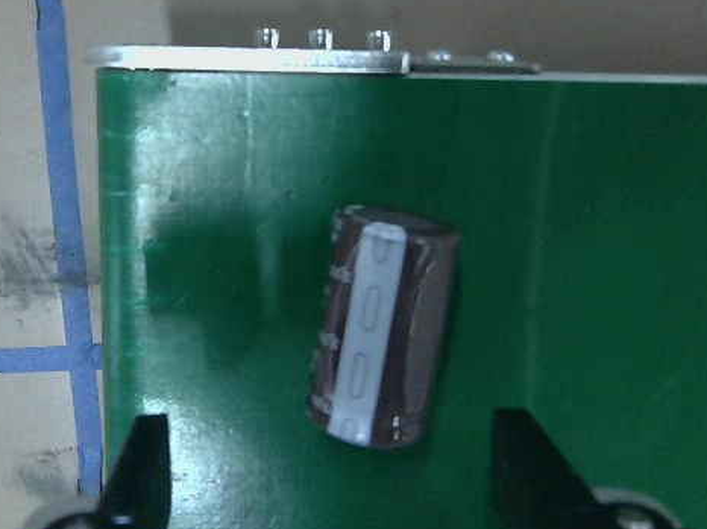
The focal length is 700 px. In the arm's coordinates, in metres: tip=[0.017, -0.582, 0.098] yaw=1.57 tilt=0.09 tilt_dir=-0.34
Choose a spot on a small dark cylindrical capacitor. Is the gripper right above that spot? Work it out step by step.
Small dark cylindrical capacitor: at (392, 272)
Spot straight below the gripper: (322, 386)
Gap right in the image ≈ 0.018 m
Gap up in the image ≈ 0.033 m
Image right, in the arm's axes = (cos(yaw), sin(yaw)) = (cos(1.57), sin(1.57)) = (0.001, 1.000)
Image up, in the arm's axes = (-sin(yaw), cos(yaw)) = (-1.000, 0.001)
Move = gap right · image right + gap up · image up = 0.018 · (0.001, 1.000) + 0.033 · (-1.000, 0.001) = (-0.033, 0.018) m
Target = tip + move = (0.017, -0.582) + (-0.033, 0.018) = (-0.016, -0.564) m
Distance to move = √((-0.033)² + 0.018²) = 0.038 m
Lined up (within 0.02 m)? 0.038 ≥ 0.02, so no
